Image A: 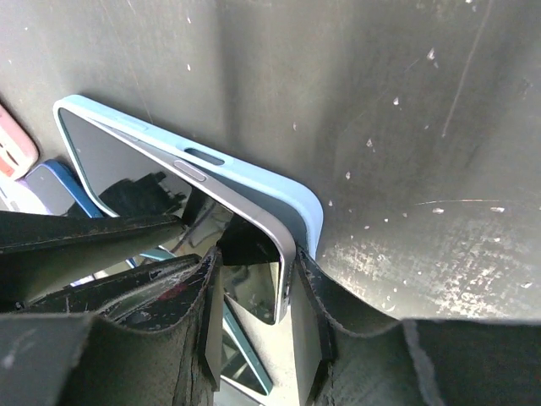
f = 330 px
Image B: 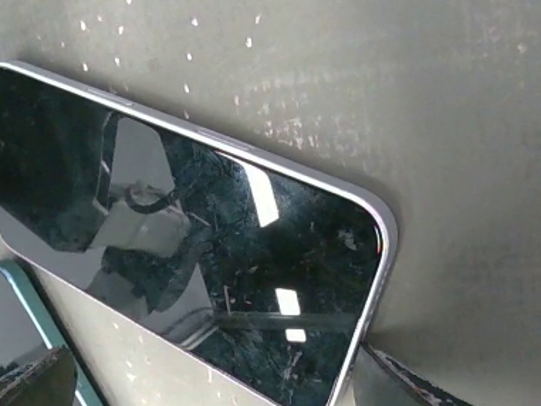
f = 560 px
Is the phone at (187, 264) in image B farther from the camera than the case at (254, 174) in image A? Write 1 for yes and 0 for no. 1
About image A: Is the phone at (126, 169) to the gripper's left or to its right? left
